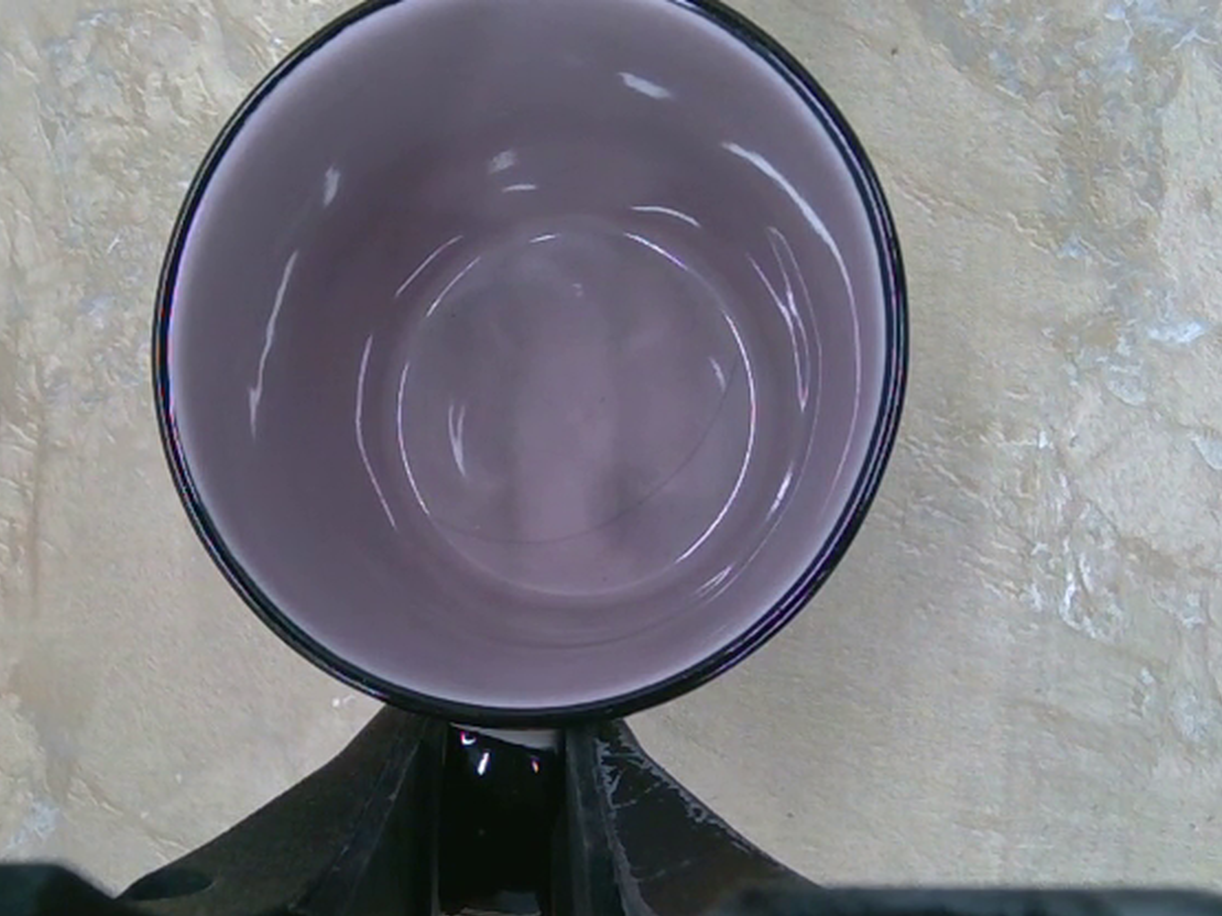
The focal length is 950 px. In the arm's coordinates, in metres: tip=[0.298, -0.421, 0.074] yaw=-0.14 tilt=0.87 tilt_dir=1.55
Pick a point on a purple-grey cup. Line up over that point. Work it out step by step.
Purple-grey cup: at (500, 236)
Where the gripper would land: (557, 661)
Gap right in the image ≈ -0.001 m
Gap up in the image ≈ 0.073 m
Image right, in the arm's axes = (cos(yaw), sin(yaw)) = (cos(-0.14), sin(-0.14)) = (0.990, -0.140)
Image up, in the arm's axes = (-sin(yaw), cos(yaw)) = (0.140, 0.990)
Move = gap right × image right + gap up × image up = -0.001 × (0.990, -0.140) + 0.073 × (0.140, 0.990) = (0.009, 0.072) m
Target = tip + move = (0.298, -0.421) + (0.009, 0.072) = (0.307, -0.349) m
Distance to move = √(0.009² + 0.072²) = 0.073 m
Already lined up (within 0.02 m)? 0.073 ≥ 0.02, so no
